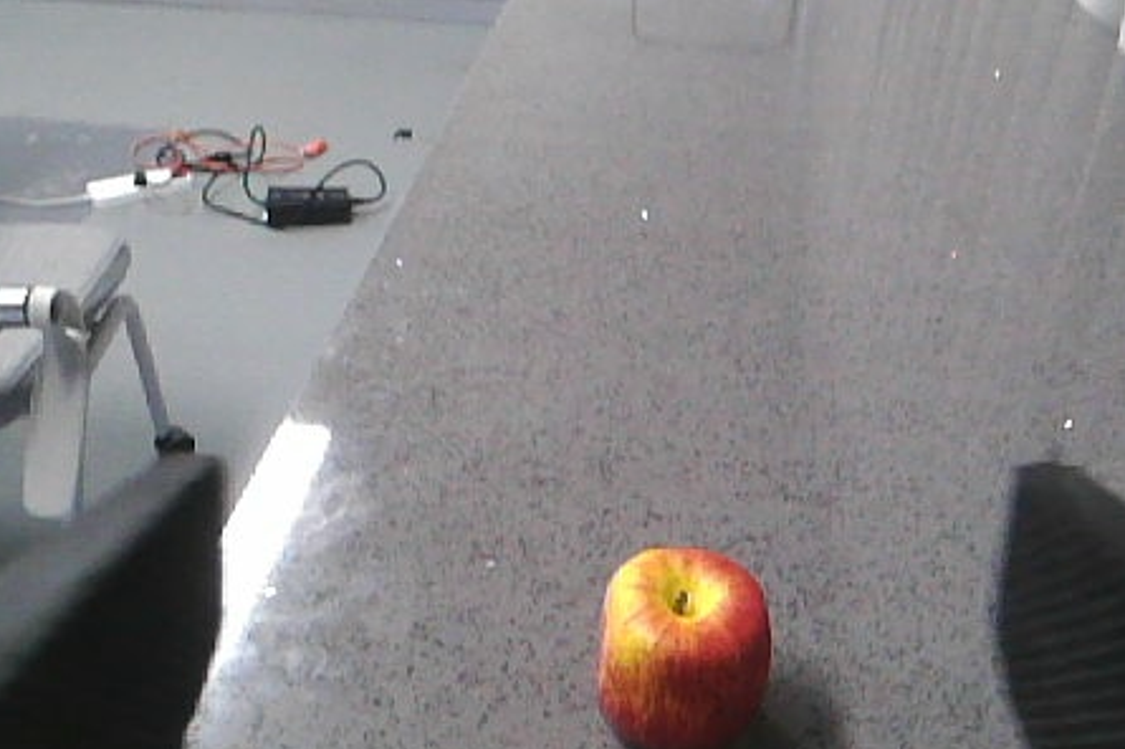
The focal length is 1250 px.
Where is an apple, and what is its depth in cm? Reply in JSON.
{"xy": [686, 633], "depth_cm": 46.6}
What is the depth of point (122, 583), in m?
0.098
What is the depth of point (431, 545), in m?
0.598
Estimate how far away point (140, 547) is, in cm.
10.1
